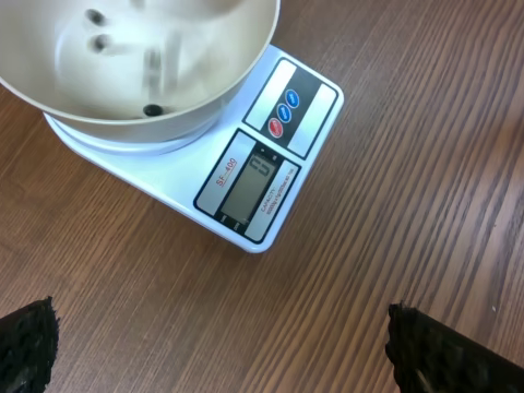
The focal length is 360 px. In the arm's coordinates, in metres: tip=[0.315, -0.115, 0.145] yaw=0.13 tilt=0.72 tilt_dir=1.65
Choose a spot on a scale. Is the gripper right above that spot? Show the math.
Scale: pixel (225, 174)
Where the gripper would land: (218, 303)
Gap right in the image ≈ 0.004 m
Gap up in the image ≈ 0.089 m
Image right, in the arm's axes = (cos(yaw), sin(yaw)) = (cos(0.13), sin(0.13)) = (0.992, 0.130)
Image up, in the arm's axes = (-sin(yaw), cos(yaw)) = (-0.130, 0.992)
Move = gap right · image right + gap up · image up = 0.004 · (0.992, 0.130) + 0.089 · (-0.130, 0.992) = (-0.008, 0.089) m
Target = tip + move = (0.315, -0.115) + (-0.008, 0.089) = (0.307, -0.026) m
Distance to move = √((-0.008)² + 0.089²) = 0.089 m
Lined up (within 0.02 m)? 0.089 ≥ 0.02, so no
